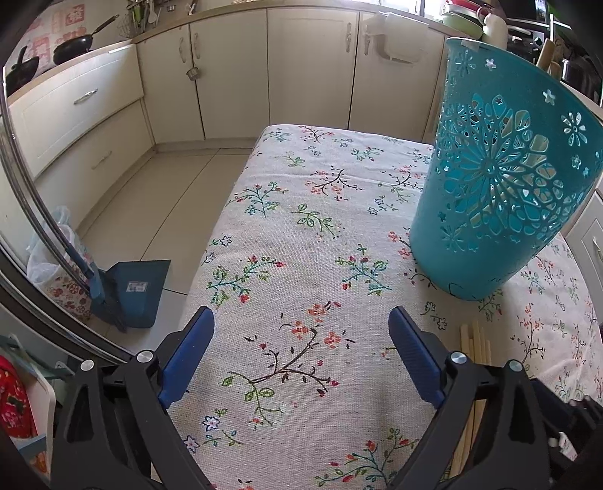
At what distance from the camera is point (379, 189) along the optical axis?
222 millimetres

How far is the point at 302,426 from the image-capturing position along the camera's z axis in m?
0.092

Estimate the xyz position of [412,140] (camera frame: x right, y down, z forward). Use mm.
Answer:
(542, -504, 939)

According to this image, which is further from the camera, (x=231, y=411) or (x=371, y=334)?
(x=371, y=334)

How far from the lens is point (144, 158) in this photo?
1075 mm

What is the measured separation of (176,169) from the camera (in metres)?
1.043

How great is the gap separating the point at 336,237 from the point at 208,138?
119.0 cm

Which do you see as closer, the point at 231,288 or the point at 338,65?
the point at 231,288

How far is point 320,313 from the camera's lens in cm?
13.7

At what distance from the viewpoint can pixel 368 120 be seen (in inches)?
36.09

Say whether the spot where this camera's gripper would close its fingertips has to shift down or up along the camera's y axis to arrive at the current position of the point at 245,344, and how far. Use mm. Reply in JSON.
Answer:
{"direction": "down", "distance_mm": 22}

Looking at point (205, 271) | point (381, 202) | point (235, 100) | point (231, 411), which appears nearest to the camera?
point (231, 411)

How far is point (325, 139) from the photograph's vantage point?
28.5 cm

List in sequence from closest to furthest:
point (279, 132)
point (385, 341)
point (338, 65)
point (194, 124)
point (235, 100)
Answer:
point (385, 341) < point (279, 132) < point (338, 65) < point (235, 100) < point (194, 124)

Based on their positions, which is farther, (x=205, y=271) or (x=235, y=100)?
(x=235, y=100)

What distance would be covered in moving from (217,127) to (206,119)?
0.075 metres

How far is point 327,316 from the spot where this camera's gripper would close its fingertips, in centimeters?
2.0

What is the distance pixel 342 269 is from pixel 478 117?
12.9 cm

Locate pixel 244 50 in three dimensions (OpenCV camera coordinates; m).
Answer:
(-0.239, -0.833, 0.711)

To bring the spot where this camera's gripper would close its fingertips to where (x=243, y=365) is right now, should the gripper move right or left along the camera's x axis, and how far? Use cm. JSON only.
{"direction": "left", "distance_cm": 3.1}

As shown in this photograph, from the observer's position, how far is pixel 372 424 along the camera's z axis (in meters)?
0.092

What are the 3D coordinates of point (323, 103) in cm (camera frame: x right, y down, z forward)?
(10.4, -62.8, 88.8)

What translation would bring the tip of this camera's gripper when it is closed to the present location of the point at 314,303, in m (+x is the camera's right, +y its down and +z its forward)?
(0.009, 0.002, 0.011)

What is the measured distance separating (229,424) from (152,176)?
1262mm

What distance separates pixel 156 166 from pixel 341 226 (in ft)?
4.272

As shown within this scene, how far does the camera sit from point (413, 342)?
0.082 metres

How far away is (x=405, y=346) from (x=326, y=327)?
52 mm
